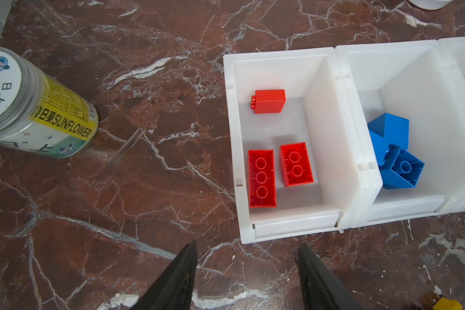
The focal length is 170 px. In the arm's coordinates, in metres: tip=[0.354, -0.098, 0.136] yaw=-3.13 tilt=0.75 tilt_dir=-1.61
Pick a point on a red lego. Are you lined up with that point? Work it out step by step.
Red lego: pixel (293, 154)
Where the gripper would land, going straight down: (241, 234)
Gap right in the picture ≈ 0.066 m
Gap up in the picture ≈ 0.084 m
Picture right, in the arm's axes = (cos(yaw), sin(yaw)) = (cos(-3.13), sin(-3.13)) = (-1.000, -0.012)
Picture up, in the arm's axes = (-sin(yaw), cos(yaw)) = (0.012, -1.000)
Move = gap right × picture right + gap up × picture up = 0.066 × (-1.000, -0.012) + 0.084 × (0.012, -1.000) = (-0.065, -0.085) m
New position = tip + move = (0.354, -0.098) + (-0.065, -0.085) = (0.289, -0.183) m
Length of the move = √((-0.065)² + (-0.085)²) = 0.107 m
Lined up (within 0.02 m)? 0.107 ≥ 0.02, so no
